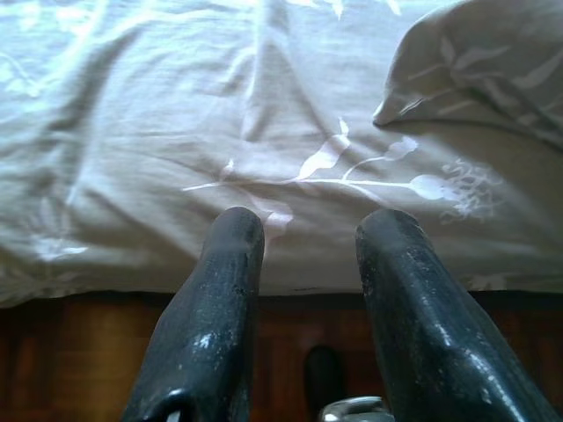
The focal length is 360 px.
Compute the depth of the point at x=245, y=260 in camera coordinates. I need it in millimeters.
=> Approximately 72mm
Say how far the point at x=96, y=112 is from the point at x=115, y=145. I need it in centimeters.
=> Approximately 3.8cm
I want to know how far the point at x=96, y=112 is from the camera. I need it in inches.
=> Approximately 11.0in
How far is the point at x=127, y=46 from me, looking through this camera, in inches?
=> Approximately 11.5in
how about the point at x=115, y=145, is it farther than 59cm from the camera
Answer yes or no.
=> No
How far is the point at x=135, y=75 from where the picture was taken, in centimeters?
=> Approximately 28.7cm
